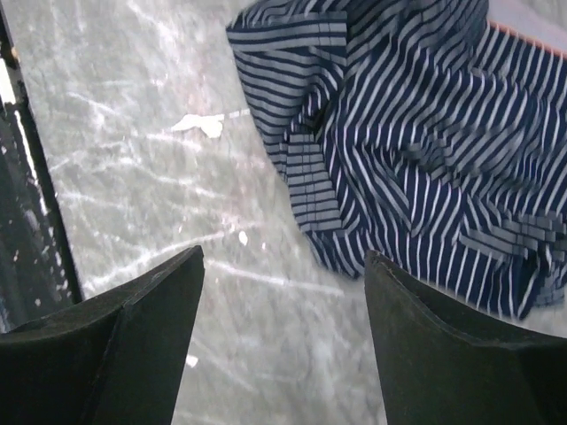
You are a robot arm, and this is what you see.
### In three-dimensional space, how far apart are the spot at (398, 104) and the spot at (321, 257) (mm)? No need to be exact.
108 millimeters.

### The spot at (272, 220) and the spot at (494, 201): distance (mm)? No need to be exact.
141 millimeters.

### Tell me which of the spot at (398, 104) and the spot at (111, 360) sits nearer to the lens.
The spot at (111, 360).

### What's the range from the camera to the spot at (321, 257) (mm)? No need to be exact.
256 millimeters.

